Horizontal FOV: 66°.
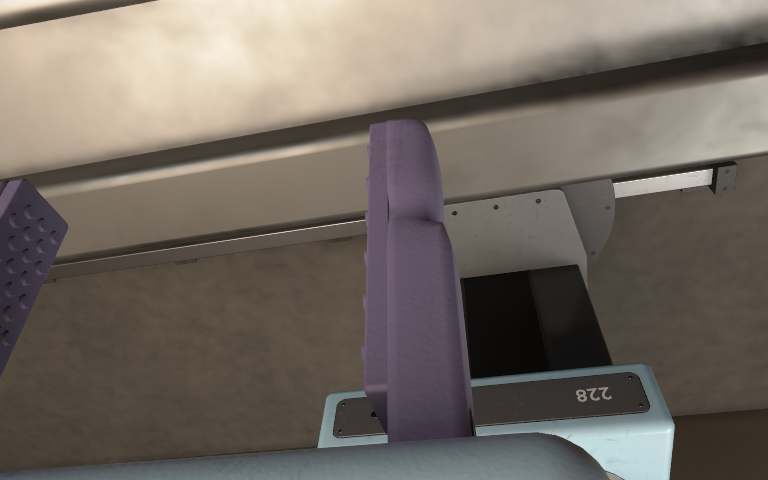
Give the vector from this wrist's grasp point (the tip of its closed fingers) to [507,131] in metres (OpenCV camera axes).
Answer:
(0.073, -0.046, 0.223)

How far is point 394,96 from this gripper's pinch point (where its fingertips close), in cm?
26.2

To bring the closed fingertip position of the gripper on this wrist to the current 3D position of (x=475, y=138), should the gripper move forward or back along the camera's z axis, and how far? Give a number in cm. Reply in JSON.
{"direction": "forward", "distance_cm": 22.7}

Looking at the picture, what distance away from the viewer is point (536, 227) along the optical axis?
1.108m

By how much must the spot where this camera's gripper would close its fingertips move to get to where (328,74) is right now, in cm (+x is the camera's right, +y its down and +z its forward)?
(-3.2, -8.5, 24.6)

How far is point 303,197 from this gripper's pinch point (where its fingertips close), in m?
0.261

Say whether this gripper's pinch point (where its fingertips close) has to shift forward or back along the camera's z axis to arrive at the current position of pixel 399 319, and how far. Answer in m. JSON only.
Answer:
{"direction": "back", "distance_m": 0.036}

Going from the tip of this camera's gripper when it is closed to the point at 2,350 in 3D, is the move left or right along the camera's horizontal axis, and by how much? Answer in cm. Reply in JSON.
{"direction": "left", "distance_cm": 7.0}

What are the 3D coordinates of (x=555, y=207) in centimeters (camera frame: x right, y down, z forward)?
(31.5, -6.0, 108.1)

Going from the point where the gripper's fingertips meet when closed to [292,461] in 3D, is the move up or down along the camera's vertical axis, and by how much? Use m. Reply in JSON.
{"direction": "down", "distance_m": 0.039}

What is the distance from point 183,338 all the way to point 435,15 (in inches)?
61.28

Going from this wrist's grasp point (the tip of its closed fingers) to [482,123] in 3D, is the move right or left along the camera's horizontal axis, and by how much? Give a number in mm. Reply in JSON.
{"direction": "right", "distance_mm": 59}

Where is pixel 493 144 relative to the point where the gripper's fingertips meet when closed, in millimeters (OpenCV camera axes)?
(66, -39, 228)

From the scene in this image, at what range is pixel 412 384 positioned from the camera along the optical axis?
0.075 meters

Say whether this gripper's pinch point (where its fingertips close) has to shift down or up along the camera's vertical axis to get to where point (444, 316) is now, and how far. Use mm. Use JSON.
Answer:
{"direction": "down", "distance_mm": 28}

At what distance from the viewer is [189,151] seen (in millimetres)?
380

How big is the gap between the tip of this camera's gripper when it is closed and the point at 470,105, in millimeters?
242

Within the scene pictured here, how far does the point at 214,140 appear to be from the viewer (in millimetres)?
394

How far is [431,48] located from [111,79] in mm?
203

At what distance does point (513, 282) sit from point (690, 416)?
101.4cm
